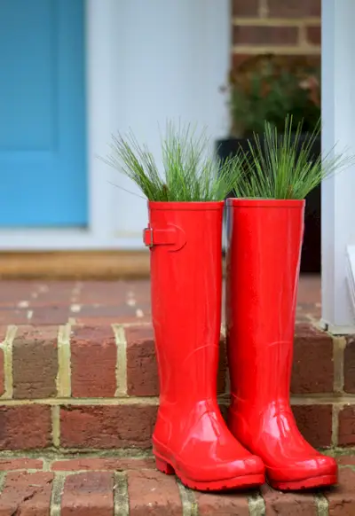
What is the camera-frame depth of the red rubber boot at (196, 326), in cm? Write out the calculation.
Opposite edges: (169, 201), (214, 491)
Physical size parallel to the image plane ≈ 38.7 cm
Size in the image = sqrt((214 - 169)^2 + (491 - 201)^2) = 293 px
Focal length ≈ 1640 px
Depth = focal length * physical size / size in the image = 1640 * 38.7 / 293 = 216.6 cm
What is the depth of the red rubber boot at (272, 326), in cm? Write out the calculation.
Opposite edges: (252, 200), (289, 489)
Physical size parallel to the image plane ≈ 38.8 cm
Size in the image = sqrt((289 - 252)^2 + (489 - 200)^2) = 291 px
Depth = focal length * physical size / size in the image = 1640 * 38.8 / 291 = 218.7 cm
